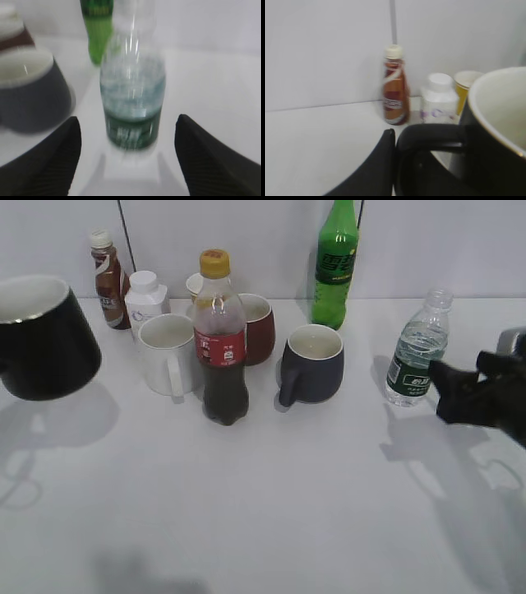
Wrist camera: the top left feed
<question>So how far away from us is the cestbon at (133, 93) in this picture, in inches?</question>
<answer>5.9 in</answer>
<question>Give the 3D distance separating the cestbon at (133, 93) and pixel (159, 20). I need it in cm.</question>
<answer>27.6 cm</answer>
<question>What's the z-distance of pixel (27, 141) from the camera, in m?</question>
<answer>0.233 m</answer>
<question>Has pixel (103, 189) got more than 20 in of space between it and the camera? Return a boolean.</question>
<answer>false</answer>
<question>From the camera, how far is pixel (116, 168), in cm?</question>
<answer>20.6 cm</answer>
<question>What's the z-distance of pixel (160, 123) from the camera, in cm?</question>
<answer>24.9 cm</answer>
